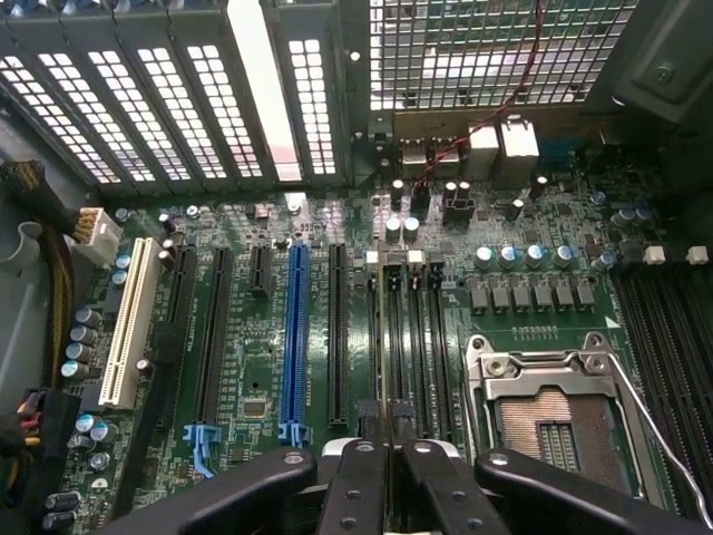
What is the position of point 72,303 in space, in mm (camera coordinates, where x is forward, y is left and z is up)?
(222, 144, -16)

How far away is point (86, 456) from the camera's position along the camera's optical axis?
0.649ft

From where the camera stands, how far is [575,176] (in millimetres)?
254

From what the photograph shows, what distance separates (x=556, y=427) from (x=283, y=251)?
0.522 feet

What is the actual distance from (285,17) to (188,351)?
6.14 inches

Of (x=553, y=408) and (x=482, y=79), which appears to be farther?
(x=482, y=79)

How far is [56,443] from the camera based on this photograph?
0.188 m

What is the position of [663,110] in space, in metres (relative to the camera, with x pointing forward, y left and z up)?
(0.206, -0.146, 0.077)

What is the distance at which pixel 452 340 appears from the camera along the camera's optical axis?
0.701 ft

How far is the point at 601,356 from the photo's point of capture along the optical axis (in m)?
0.201

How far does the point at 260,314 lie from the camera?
0.225 m

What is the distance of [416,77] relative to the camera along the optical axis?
214 millimetres

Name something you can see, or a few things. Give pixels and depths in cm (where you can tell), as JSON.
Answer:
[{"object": "ram", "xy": [383, 334]}, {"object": "processor socket", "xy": [550, 418], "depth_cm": 19.4}]

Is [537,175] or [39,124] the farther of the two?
[537,175]

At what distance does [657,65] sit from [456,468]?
20.0cm

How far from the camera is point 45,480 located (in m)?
0.182

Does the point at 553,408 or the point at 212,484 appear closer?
the point at 212,484
